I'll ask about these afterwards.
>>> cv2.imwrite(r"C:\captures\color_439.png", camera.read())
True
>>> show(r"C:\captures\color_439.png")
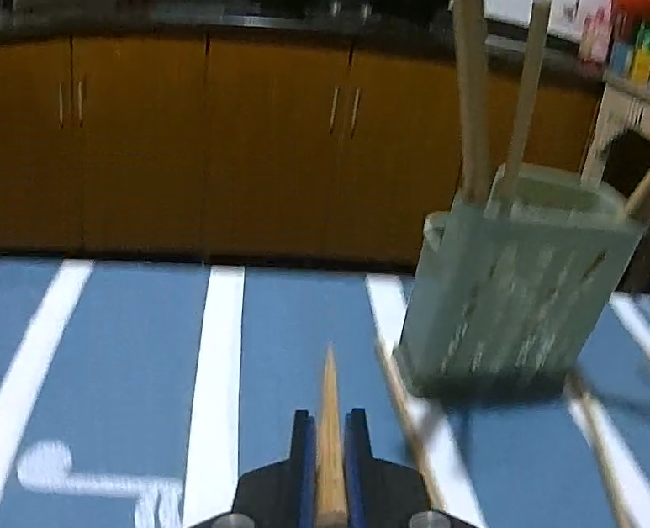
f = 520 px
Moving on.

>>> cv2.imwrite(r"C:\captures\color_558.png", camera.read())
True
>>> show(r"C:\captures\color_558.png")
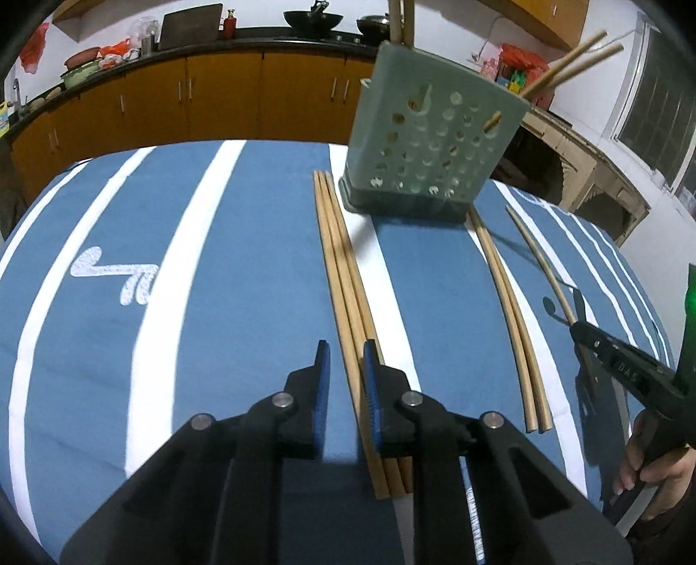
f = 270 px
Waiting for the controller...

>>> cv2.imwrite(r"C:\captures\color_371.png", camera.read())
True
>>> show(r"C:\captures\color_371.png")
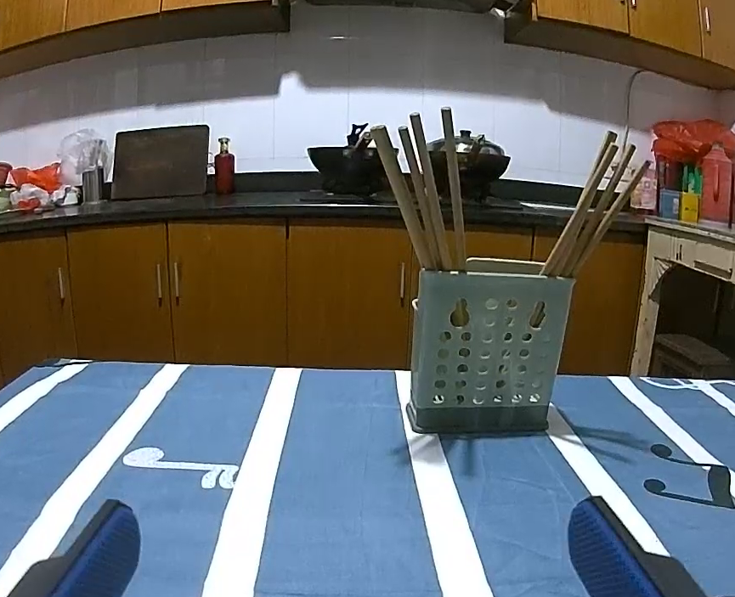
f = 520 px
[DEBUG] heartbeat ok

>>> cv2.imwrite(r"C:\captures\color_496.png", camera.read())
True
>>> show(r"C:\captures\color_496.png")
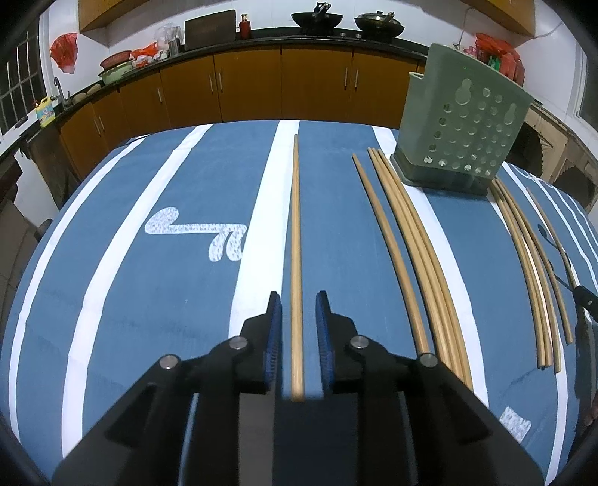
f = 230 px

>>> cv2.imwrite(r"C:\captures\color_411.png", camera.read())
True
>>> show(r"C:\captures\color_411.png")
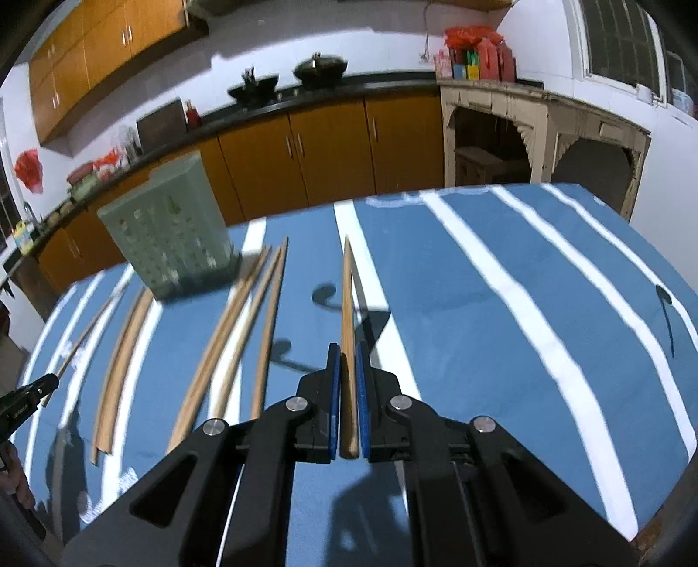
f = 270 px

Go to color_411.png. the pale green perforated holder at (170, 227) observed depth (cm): 23.1
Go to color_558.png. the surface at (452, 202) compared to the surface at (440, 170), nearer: surface at (440, 170)
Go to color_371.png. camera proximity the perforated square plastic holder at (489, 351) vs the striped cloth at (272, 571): striped cloth
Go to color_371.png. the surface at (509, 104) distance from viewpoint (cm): 203.1
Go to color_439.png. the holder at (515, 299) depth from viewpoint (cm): 29.3
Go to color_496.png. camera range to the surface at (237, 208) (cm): 18.1
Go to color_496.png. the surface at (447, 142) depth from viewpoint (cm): 16.4
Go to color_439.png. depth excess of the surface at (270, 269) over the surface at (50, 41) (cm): 44.9
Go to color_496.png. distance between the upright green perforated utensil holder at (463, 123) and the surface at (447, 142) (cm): 2.6
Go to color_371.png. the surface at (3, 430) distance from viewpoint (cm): 38.4
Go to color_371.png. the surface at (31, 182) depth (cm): 190.2
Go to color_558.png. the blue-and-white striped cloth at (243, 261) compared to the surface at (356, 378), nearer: surface at (356, 378)
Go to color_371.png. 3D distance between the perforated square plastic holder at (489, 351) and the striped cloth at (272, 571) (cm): 25.6
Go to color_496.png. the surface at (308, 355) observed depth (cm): 11.1
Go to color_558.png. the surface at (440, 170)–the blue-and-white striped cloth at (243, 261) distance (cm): 17.1
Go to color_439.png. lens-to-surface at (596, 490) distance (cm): 27.0
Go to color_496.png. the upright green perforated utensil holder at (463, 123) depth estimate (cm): 14.4
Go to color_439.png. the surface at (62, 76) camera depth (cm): 122.5
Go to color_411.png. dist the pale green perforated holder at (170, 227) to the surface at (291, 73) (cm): 174.1
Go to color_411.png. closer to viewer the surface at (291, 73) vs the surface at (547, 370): surface at (547, 370)
